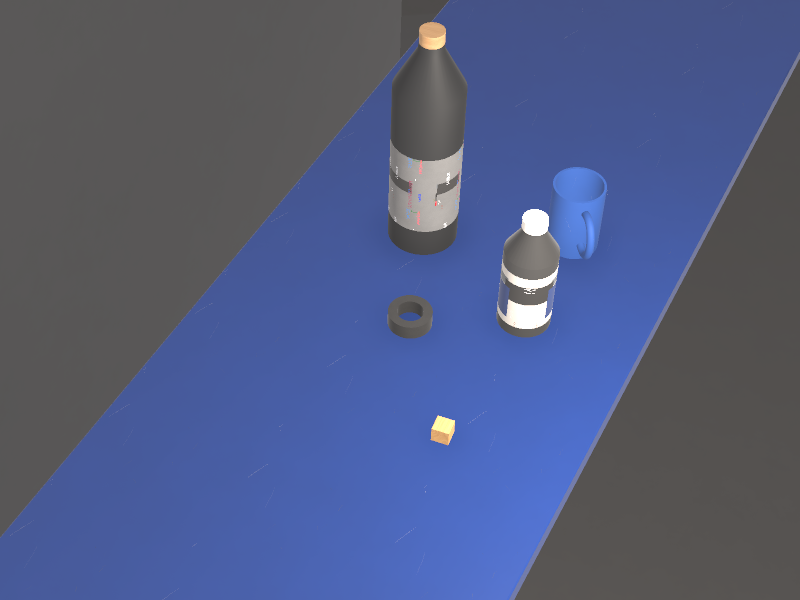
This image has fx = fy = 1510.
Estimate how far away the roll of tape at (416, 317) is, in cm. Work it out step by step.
Real span ≈ 5.2 cm
Edges: (388, 317), (432, 317)
Span in the image = 432 - 388 = 44 px
Distance from the camera = focal length × real span / span in the image = 1510 × 5.2 / 44 = 178.5 cm
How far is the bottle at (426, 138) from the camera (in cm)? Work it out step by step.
Real span ≈ 8.6 cm
Edges: (390, 136), (463, 140)
Span in the image = √((463 - 390)² + (140 - 136)²) = 73 px
Distance from the camera = focal length × real span / span in the image = 1510 × 8.6 / 73 = 177.9 cm
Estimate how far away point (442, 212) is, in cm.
184.4
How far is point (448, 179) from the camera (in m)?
1.809
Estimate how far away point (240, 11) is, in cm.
231.4
